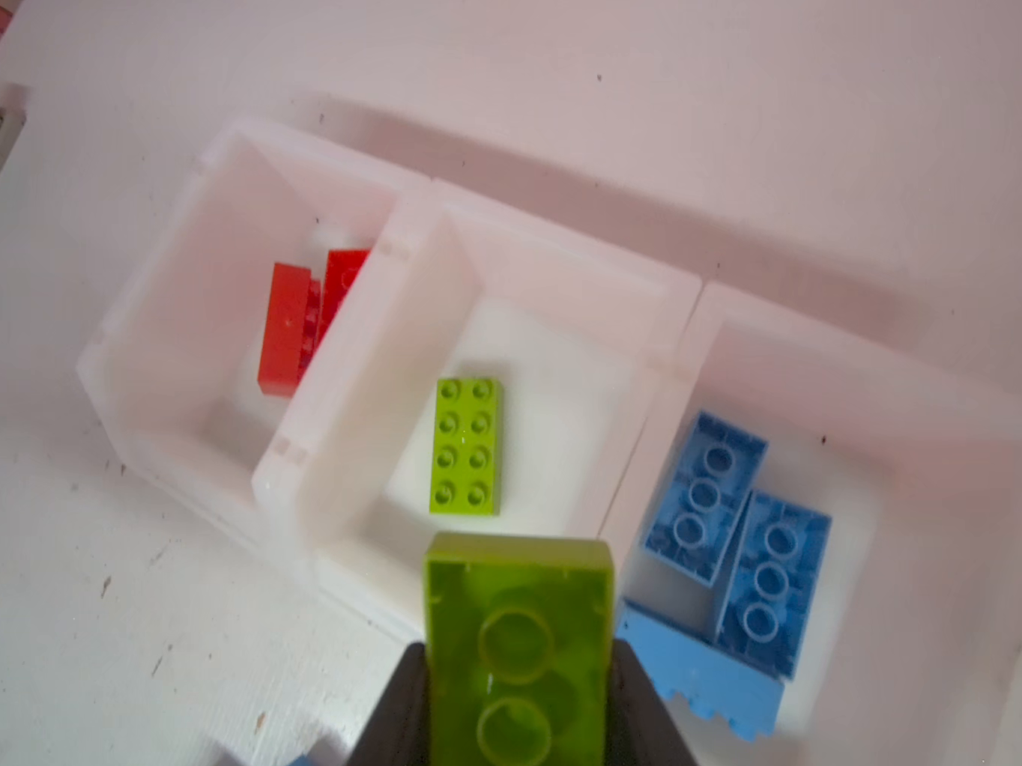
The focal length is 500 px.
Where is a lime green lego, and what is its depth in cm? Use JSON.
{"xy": [516, 594], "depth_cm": 8.2}
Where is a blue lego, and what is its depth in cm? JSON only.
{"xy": [721, 456], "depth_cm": 22.4}
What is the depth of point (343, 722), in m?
0.25
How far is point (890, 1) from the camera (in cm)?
28.9
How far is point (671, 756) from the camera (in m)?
0.07
